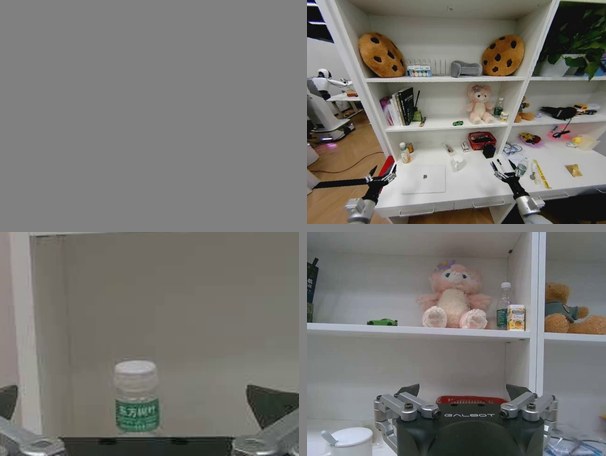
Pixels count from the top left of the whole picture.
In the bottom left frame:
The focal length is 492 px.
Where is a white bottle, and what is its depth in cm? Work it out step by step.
Position in the image: (136, 397)
Opposite edges: (116, 397), (158, 396)
Apparent size = √((158 − 116)² + (397 − 396)²) = 42 px
Real size ≈ 3.8 cm
Distance = focal length × real size / apparent size = 492 × 3.8 / 42 = 44.5 cm
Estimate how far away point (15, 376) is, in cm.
71.1
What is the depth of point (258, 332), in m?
0.684
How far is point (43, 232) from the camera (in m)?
0.444
